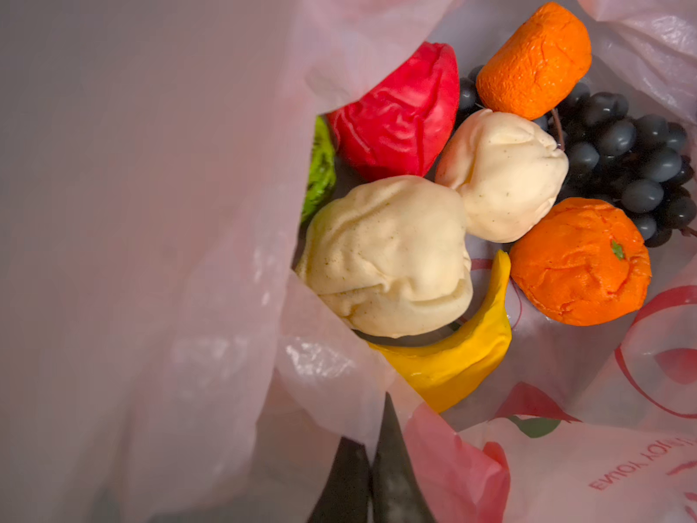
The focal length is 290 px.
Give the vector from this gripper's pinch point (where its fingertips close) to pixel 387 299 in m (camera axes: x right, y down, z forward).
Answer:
(0.009, -0.034, 0.018)

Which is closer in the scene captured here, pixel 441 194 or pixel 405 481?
pixel 405 481

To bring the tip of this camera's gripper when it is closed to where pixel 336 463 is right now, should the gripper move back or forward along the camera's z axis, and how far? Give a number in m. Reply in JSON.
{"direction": "back", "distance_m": 0.023}

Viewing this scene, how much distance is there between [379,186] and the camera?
0.119m

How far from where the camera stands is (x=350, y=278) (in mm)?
114

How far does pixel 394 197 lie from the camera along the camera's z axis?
0.116 m

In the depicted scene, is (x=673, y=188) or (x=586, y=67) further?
(x=673, y=188)

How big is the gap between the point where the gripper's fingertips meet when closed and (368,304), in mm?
38

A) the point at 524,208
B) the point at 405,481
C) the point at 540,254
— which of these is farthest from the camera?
the point at 540,254

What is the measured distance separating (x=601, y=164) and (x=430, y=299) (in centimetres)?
15.6

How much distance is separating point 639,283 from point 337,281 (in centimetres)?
16.6

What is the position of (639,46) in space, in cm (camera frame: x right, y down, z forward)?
(16.9, -11.6, 15.1)

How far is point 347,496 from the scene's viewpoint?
6.3cm

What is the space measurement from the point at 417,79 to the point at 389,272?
0.080 m

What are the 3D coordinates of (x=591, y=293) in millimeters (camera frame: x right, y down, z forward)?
(132, 16, 148)

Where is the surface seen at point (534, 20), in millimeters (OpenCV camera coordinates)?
(95, -115, 137)

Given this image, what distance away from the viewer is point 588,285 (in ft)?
0.487

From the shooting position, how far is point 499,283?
15.8 centimetres

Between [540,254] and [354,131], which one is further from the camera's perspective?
[540,254]

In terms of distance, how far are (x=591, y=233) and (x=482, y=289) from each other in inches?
2.55

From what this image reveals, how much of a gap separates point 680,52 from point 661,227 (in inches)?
3.63

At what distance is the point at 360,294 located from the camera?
0.116 meters

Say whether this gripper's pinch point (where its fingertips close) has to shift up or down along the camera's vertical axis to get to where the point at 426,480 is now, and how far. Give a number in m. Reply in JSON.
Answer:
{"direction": "down", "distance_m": 0.019}

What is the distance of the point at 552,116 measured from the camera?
166 millimetres

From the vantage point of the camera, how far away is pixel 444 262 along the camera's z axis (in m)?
0.114

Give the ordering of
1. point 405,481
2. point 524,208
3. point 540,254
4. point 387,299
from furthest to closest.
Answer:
point 540,254 > point 524,208 > point 387,299 > point 405,481

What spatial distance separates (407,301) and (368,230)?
0.030 m
